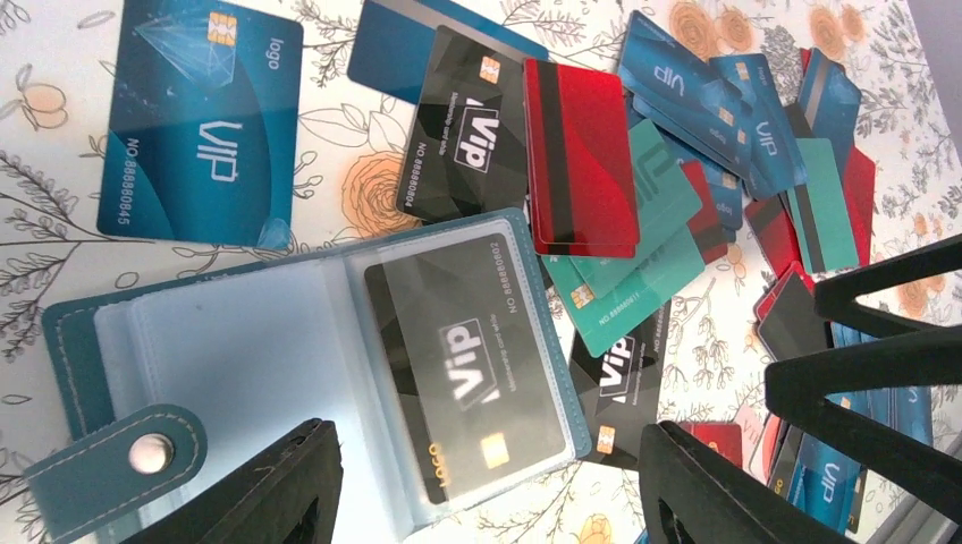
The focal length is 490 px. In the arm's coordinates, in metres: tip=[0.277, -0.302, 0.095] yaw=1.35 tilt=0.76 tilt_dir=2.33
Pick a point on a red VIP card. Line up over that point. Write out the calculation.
Red VIP card: pixel (579, 152)
Spot straight below the gripper: (384, 411)
Error right in the picture ≈ 0.088 m
Error up in the picture ≈ 0.108 m
Picture right, in the arm's axes = (cos(yaw), sin(yaw)) = (cos(1.35), sin(1.35)) = (0.219, 0.976)
Picture up, in the arm's axes = (-sin(yaw), cos(yaw)) = (-0.976, 0.219)
Move = error right × picture right + error up × picture up = 0.088 × (0.219, 0.976) + 0.108 × (-0.976, 0.219) = (-0.086, 0.110) m
Goal = tip + move = (0.277, -0.302) + (-0.086, 0.110) = (0.191, -0.192) m
Length of the move = √((-0.086)² + 0.110²) = 0.140 m
Already lined up (within 0.02 m)? 0.140 ≥ 0.02, so no
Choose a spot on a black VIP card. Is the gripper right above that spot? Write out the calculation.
Black VIP card: pixel (469, 376)
Spot straight below the gripper: (384, 411)
Error right in the picture ≈ 0.029 m
Error up in the picture ≈ 0.011 m
Picture right, in the arm's axes = (cos(yaw), sin(yaw)) = (cos(1.35), sin(1.35)) = (0.219, 0.976)
Picture up, in the arm's axes = (-sin(yaw), cos(yaw)) = (-0.976, 0.219)
Move = error right × picture right + error up × picture up = 0.029 × (0.219, 0.976) + 0.011 × (-0.976, 0.219) = (-0.004, 0.031) m
Goal = tip + move = (0.277, -0.302) + (-0.004, 0.031) = (0.273, -0.271) m
Length of the move = √((-0.004)² + 0.031²) = 0.031 m
Lined up (within 0.02 m)? 0.031 ≥ 0.02, so no
